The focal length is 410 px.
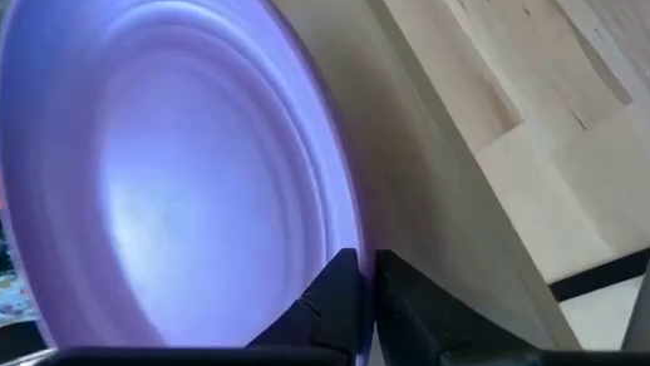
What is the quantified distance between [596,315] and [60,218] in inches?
10.56

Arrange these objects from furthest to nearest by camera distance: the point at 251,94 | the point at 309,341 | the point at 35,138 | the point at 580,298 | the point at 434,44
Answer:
the point at 434,44
the point at 580,298
the point at 35,138
the point at 251,94
the point at 309,341

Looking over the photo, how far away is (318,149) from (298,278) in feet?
0.14

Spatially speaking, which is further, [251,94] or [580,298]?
[580,298]

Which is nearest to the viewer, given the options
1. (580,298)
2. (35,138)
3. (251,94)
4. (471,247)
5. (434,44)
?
(471,247)

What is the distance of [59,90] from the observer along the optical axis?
0.17 m

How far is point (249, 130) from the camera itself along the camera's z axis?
13.0 centimetres

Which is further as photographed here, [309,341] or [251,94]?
[251,94]

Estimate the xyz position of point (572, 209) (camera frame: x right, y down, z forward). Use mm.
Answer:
(134, 15, 214)

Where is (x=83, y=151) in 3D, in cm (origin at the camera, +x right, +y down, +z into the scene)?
(-10.2, -1.3, 17.3)

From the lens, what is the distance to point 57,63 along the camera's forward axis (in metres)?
0.16

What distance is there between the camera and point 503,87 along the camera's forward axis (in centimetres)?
23.7

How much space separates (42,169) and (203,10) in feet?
0.37

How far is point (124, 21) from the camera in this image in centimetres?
14.5

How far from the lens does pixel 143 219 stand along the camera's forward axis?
165 millimetres

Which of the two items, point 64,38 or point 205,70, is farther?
point 64,38

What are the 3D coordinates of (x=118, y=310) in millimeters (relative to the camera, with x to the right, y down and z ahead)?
(-88, 54, 171)

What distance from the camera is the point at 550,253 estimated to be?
8.81 inches

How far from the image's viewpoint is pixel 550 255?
22.4 centimetres

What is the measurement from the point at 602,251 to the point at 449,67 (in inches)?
5.48

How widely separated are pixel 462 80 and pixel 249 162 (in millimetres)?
174

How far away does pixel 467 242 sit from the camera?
0.339 ft

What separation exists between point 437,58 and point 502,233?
19.5cm
